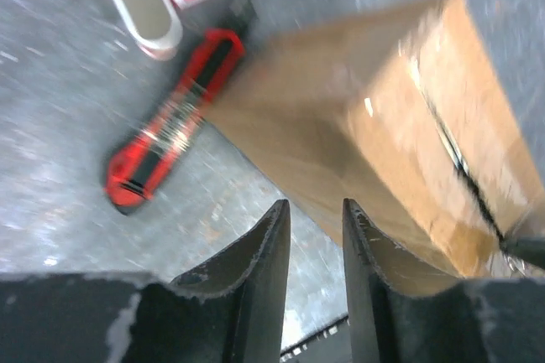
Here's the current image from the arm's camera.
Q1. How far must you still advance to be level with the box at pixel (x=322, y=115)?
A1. 20 mm

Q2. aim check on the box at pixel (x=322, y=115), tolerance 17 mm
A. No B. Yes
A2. A.

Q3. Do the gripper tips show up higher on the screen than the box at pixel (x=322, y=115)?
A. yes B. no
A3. B.

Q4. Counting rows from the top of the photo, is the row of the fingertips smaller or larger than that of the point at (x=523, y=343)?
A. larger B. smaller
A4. B.

